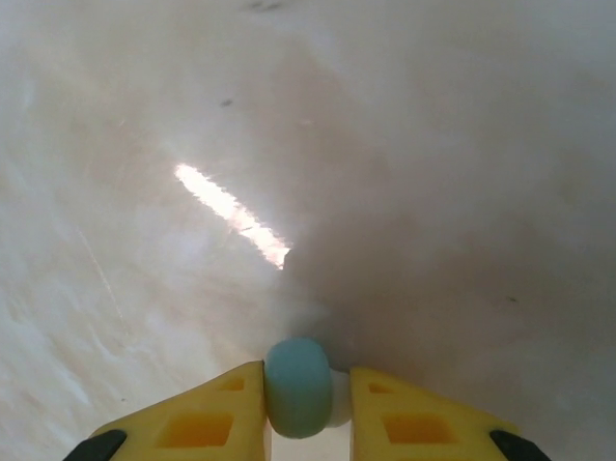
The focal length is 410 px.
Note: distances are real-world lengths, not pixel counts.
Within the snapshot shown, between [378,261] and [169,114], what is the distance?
0.06m

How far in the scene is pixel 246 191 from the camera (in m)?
0.09

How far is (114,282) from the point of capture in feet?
0.36

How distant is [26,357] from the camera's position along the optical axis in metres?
0.13

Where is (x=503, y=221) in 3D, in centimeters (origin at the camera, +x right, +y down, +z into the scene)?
(3.6, -0.2, 7.4)

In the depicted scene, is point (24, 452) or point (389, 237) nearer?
point (389, 237)

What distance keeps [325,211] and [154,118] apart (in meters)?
0.04

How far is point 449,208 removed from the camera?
7.7 centimetres

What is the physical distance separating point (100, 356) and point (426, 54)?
11.8 cm

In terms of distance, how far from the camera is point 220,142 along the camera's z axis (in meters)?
0.09

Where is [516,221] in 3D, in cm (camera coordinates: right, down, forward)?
(3.8, -0.2, 7.3)

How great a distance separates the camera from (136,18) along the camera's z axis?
0.282 feet

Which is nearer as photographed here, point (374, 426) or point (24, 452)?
point (374, 426)

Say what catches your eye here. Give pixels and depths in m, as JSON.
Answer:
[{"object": "light blue earbud", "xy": [297, 385], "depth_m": 0.081}]

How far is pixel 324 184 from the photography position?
0.08 metres

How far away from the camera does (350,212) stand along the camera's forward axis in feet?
0.27

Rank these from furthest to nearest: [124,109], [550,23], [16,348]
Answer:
[16,348], [124,109], [550,23]

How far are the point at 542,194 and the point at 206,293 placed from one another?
7.6 centimetres
